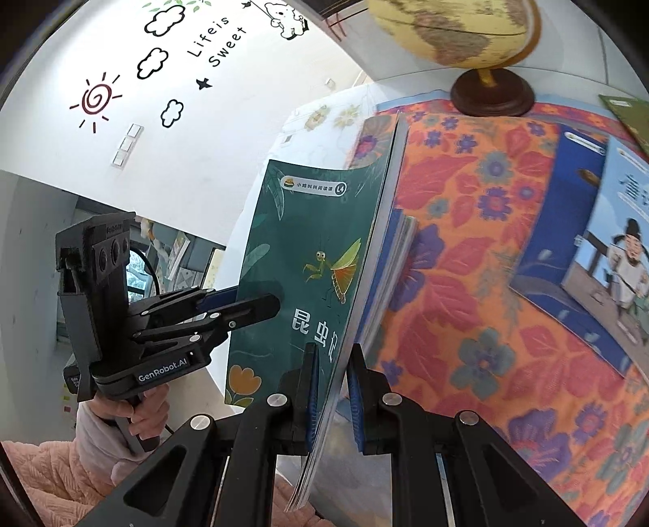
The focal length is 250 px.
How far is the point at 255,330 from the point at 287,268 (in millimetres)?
57

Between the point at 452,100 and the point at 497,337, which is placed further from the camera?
the point at 452,100

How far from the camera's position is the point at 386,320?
0.881 ft

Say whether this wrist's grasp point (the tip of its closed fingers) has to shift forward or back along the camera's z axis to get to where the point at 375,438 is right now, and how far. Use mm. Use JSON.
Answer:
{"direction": "back", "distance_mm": 63}

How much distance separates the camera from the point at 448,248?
237mm

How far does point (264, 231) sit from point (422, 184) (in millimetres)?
203

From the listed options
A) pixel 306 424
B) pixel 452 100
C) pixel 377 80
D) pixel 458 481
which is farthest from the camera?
pixel 377 80

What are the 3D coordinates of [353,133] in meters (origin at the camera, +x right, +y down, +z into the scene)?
(0.048, -0.289, 0.404)

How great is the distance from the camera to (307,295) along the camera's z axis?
0.575 feet

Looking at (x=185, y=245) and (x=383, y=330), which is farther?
(x=185, y=245)

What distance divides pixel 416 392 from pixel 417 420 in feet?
0.599

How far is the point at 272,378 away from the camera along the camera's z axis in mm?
189

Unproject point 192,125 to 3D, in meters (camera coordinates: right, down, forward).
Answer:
(-0.758, -0.908, 1.037)

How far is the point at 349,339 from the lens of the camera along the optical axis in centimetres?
11.0

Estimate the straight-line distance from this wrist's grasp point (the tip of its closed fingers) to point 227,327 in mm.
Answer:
77

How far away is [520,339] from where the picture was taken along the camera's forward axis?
17.1cm

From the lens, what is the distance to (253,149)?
1321 mm

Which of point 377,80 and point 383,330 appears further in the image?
point 377,80

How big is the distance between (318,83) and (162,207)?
1.410 m

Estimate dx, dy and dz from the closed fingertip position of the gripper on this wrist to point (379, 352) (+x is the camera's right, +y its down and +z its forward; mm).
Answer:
(56, 36, 136)

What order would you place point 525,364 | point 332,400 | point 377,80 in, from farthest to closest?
1. point 377,80
2. point 525,364
3. point 332,400

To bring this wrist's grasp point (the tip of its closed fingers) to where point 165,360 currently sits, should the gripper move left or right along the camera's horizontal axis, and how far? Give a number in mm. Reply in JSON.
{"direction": "left", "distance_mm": 93}

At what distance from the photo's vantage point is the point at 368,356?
0.272 m

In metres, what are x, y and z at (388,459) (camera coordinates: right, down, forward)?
(0.067, 0.190, 0.222)

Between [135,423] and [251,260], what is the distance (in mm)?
183

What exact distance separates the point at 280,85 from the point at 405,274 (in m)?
1.720

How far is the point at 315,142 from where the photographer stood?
0.479m
